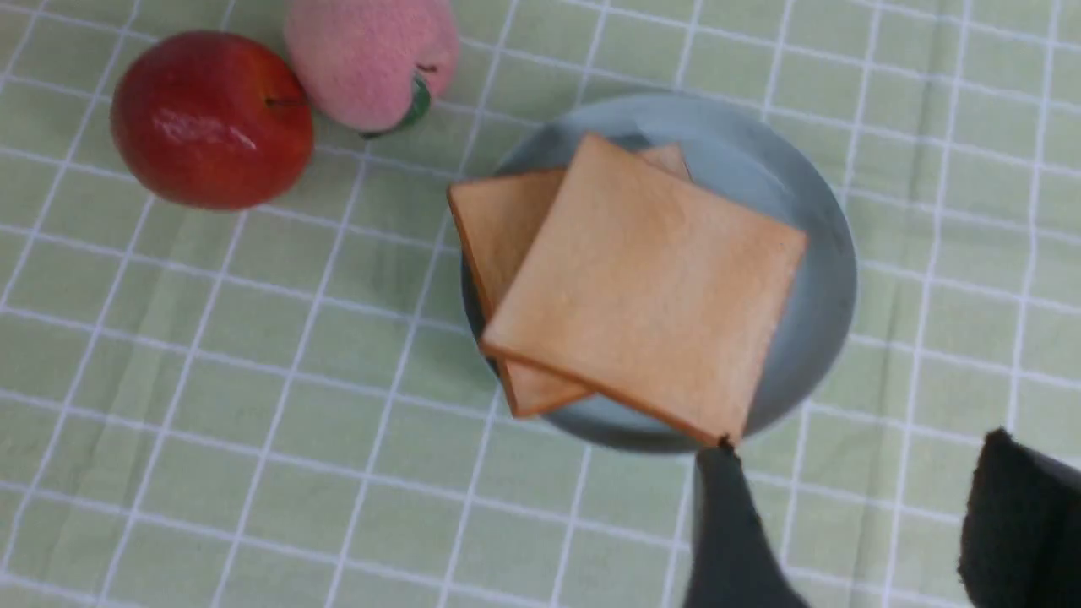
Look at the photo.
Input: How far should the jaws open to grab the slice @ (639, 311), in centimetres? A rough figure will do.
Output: 11
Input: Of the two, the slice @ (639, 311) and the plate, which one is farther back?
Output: plate
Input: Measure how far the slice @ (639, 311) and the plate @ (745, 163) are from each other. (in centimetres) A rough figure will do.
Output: 11
